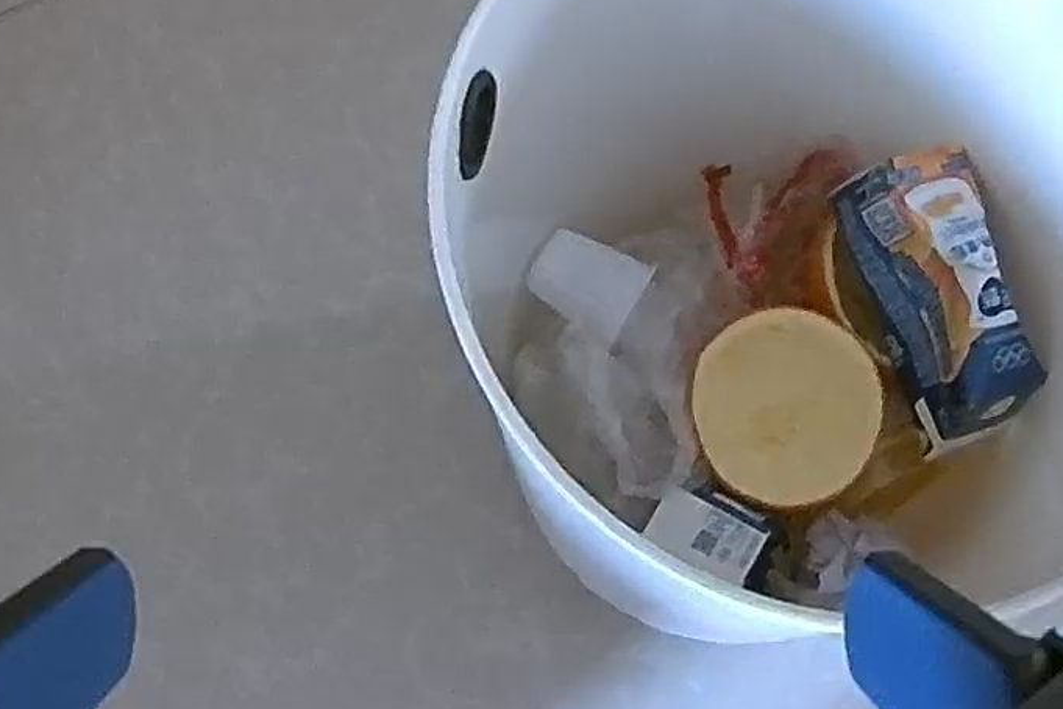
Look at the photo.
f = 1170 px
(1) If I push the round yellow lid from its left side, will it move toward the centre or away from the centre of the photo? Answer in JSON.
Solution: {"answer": "away from the centre"}
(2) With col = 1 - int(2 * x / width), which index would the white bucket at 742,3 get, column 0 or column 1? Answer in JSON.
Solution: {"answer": "column 0"}
